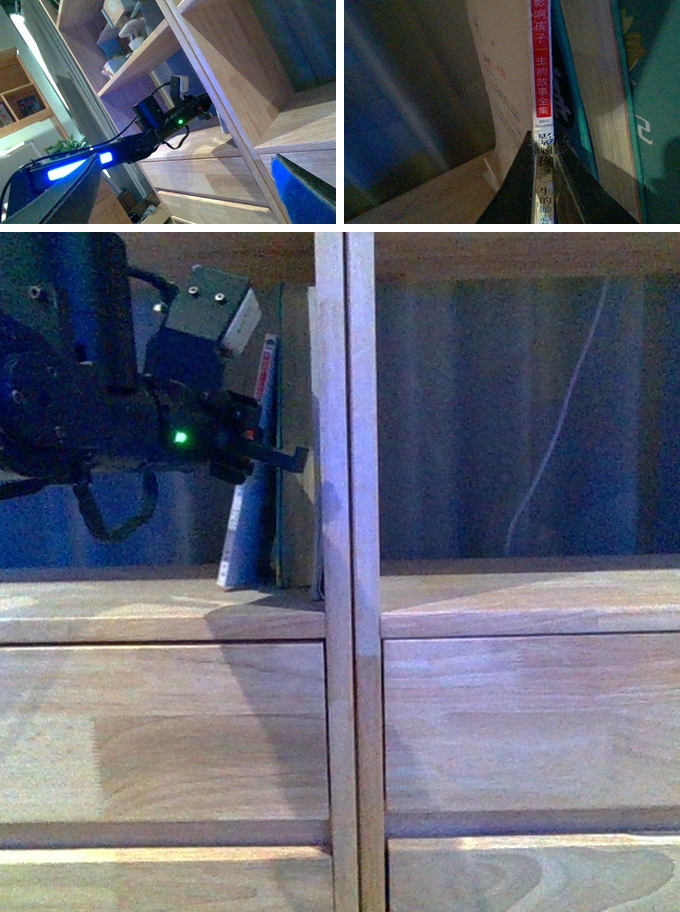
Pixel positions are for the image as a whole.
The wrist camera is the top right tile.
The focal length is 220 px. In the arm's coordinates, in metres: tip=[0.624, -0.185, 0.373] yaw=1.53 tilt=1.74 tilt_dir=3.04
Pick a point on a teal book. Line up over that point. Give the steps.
Teal book: pixel (663, 95)
Where the gripper would land: (542, 139)
Error right in the picture ≈ 0.052 m
Error up in the picture ≈ -0.007 m (measured parallel to the ground, though from here the point appears above the landing spot)
Picture right, in the arm's axes = (cos(yaw), sin(yaw)) = (cos(1.53), sin(1.53)) = (0.041, 0.999)
Picture up, in the arm's axes = (-sin(yaw), cos(yaw)) = (-0.999, 0.041)
Move = error right · picture right + error up · picture up = 0.052 · (0.041, 0.999) + (-0.007) · (-0.999, 0.041) = (0.009, 0.052) m
New position = tip + move = (0.624, -0.185) + (0.009, 0.052) = (0.633, -0.133) m
Distance to move = √(0.009² + 0.052²) = 0.053 m
Already lined up (within 0.02 m)? 0.053 ≥ 0.02, so no
